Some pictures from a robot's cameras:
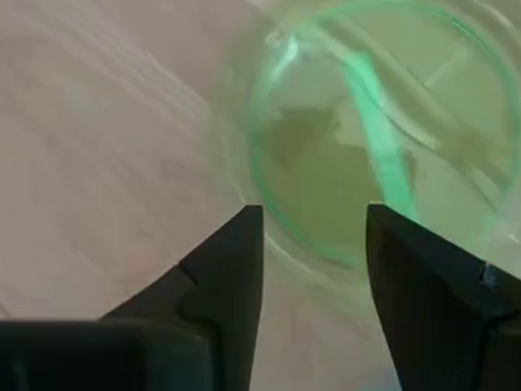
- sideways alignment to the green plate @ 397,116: 4.6 cm right
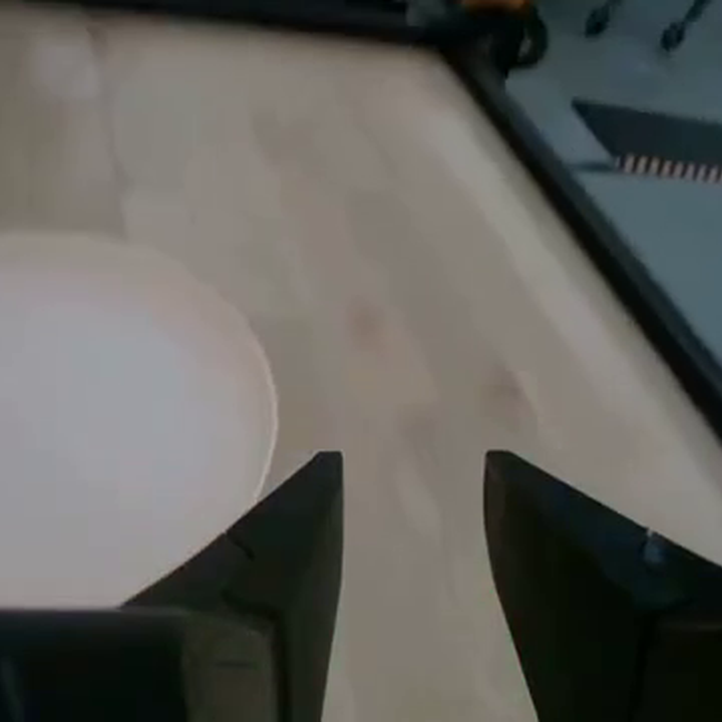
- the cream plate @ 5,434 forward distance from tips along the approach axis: 11.8 cm
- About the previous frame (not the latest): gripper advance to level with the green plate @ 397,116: 10.0 cm
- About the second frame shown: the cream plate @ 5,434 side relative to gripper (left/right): left
